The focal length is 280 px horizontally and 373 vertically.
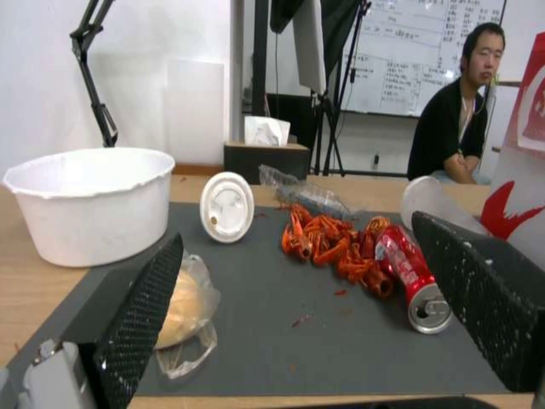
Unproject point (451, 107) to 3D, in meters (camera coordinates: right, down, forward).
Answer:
(1.154, -0.488, 1.753)

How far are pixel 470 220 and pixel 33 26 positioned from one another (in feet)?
3.48

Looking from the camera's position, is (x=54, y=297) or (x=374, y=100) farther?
(x=374, y=100)

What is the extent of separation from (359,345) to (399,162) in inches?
118.80

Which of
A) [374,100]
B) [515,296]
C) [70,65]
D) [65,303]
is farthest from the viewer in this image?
[374,100]

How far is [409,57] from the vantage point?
8.179 feet

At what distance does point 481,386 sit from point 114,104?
897 mm

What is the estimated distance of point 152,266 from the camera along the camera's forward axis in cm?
9.3

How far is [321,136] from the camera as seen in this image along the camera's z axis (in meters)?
2.60

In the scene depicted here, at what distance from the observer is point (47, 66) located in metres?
0.74

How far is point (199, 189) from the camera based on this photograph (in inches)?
27.34

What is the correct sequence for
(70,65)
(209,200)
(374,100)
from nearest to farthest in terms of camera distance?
(209,200) → (70,65) → (374,100)

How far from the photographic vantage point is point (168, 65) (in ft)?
2.33

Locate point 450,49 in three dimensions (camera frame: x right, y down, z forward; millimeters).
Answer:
(1643, -1099, 2506)

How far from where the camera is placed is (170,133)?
0.77 m

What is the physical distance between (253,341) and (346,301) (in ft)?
0.45

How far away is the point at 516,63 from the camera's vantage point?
2633 mm

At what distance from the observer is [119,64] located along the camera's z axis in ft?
2.47

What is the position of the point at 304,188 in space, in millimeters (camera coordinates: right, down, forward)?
(67, -31, 573)

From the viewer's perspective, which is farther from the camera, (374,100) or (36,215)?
(374,100)

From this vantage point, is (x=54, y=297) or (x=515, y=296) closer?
(x=515, y=296)

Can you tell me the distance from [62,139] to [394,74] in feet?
8.45

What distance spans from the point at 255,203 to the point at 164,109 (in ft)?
1.22
